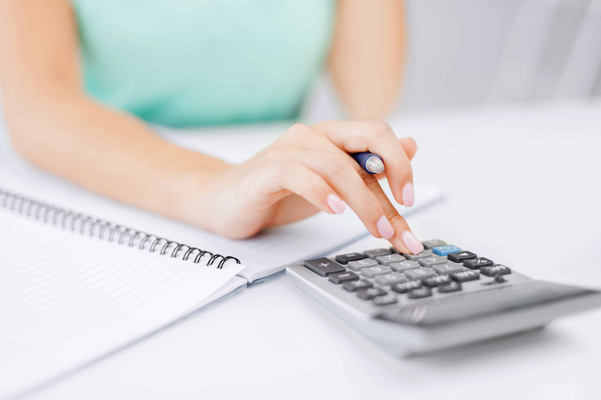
Prompt: Camera distance of the dark gray key @ column 323, row 266? Tell me briefly.
Response: 308 millimeters or so.

